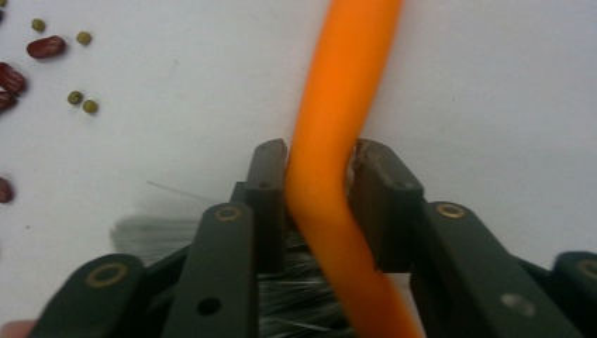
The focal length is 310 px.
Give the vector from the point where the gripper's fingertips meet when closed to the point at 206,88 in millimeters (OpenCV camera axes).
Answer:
(-44, -37, 4)

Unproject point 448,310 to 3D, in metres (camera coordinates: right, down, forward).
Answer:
(0.028, 0.027, 0.057)

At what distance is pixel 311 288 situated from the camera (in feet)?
0.296

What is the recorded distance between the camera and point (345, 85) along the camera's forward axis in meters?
0.093

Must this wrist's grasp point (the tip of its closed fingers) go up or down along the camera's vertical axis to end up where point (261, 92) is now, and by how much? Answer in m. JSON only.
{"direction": "up", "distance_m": 0.035}

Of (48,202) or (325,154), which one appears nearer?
(325,154)

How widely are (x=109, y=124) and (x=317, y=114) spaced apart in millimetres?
83

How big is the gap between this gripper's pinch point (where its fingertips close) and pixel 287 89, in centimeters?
3.8

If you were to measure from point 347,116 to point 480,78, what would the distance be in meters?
0.058

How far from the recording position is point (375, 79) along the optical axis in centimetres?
10.2

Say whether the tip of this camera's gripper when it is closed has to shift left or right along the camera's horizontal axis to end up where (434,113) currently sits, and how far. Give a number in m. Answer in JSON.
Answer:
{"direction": "right", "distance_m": 0.040}

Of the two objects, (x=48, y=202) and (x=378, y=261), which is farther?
(x=48, y=202)

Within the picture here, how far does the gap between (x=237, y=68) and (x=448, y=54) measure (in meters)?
0.079

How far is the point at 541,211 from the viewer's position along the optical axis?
102mm

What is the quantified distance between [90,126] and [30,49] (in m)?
0.040

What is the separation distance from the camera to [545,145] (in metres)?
0.105

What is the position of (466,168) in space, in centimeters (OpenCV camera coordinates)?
(5.9, 0.0, 10.6)

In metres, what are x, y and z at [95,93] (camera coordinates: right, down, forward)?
(-0.080, -0.030, 0.120)

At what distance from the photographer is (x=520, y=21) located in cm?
11.2

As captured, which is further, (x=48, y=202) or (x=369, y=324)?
(x=48, y=202)

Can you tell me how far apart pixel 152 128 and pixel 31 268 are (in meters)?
0.067

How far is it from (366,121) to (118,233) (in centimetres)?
9.9

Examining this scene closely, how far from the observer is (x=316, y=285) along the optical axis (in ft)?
0.296

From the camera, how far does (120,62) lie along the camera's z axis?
12.1 cm

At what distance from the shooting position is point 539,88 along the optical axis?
0.108 meters
